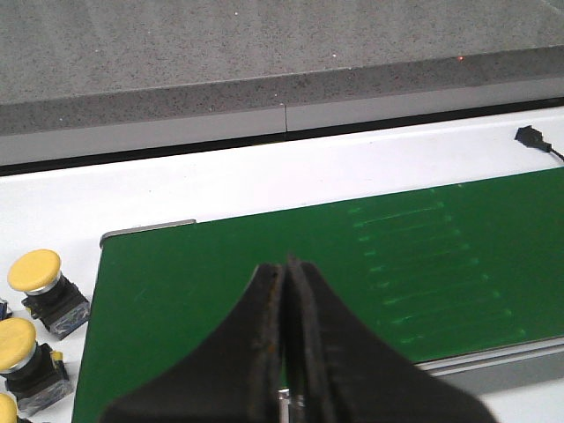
Give me the depth of the surface at (196, 61). [centimeters] Answer in a sentence.
The surface at (196, 61) sits about 52.4 centimeters away.
Is the distance from the camera to the surface at (389, 354) smaller than the distance from the camera to the surface at (141, 272)? Return a boolean.
true
i need the depth for the surface at (319, 256)
[centimeters] Answer in a sentence.
It's roughly 33.9 centimeters from the lens.
Work out how far the surface at (324, 322) is from the camera's viewpoint. [centimeters] Answer in a sentence.
I'd say 7.8 centimeters.
In this image, which is closer: the surface at (365, 357) or the surface at (270, 178)? Tell me briefly.
The surface at (365, 357).
